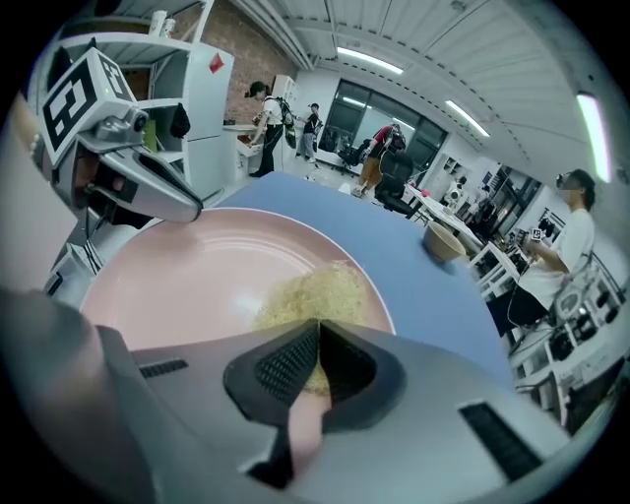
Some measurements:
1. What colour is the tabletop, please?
The tabletop is blue.
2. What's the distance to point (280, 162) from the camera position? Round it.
~2.2 m
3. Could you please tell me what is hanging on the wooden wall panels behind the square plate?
The plate is actually round, not square, and the wall in the background is brick rather than wooden panels.
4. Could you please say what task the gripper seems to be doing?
It seems to be using a rough, yellowish scrubber to wipe or scrub a plate.
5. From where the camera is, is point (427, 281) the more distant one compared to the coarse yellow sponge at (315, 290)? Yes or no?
yes
